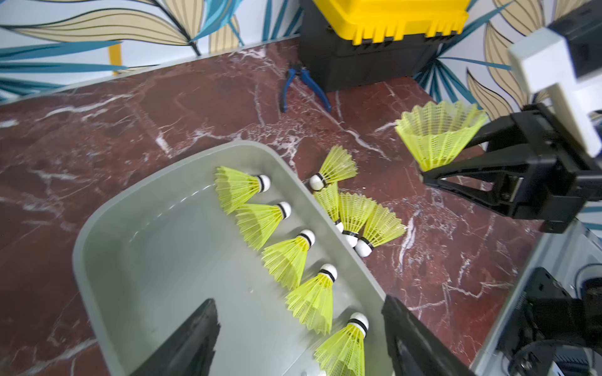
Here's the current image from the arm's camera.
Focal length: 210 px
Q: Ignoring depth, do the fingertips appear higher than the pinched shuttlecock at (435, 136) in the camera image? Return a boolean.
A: false
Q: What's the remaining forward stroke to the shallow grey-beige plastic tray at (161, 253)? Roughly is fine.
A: around 15 centimeters
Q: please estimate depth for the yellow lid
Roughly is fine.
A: around 37 centimeters
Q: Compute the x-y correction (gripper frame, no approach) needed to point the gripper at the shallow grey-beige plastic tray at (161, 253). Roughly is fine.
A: 19 centimeters to the left, then 12 centimeters down
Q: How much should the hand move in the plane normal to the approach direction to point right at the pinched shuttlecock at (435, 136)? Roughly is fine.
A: 12 centimeters to the right, then 4 centimeters up
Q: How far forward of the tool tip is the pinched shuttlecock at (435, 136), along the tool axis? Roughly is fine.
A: around 13 centimeters
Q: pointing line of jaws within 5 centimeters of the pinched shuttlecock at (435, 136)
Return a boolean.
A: false
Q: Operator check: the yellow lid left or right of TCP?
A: right
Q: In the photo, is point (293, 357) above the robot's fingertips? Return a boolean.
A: false
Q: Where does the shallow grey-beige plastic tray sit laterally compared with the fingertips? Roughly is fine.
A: 19 centimeters to the left
